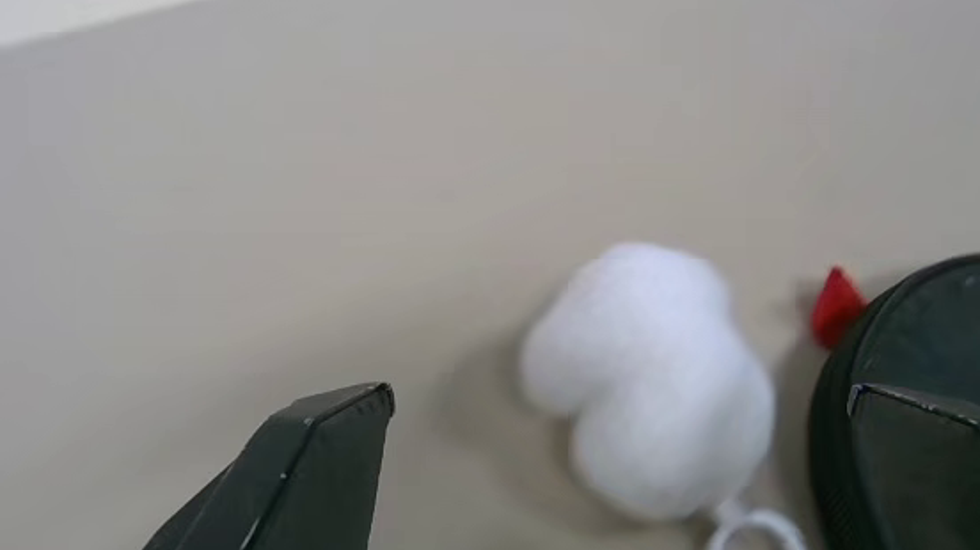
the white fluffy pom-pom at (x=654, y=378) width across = 1.9 inches
